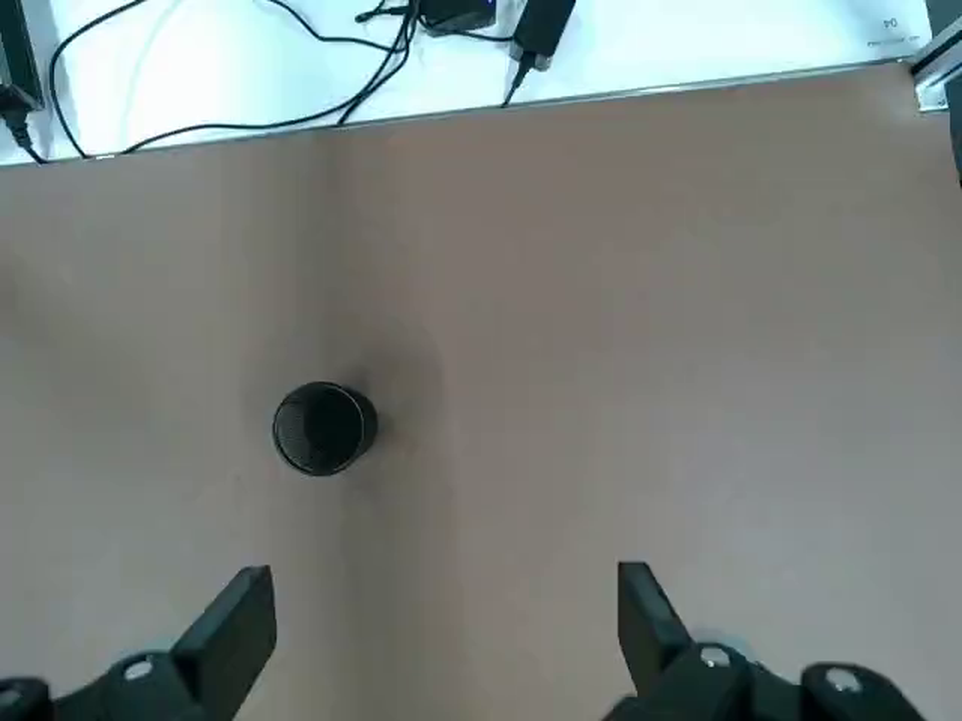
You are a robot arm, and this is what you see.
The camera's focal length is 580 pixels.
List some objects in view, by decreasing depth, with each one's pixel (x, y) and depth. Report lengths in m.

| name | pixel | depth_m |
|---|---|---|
| black power adapter | [538, 32] | 0.664 |
| black cup | [320, 428] | 0.631 |

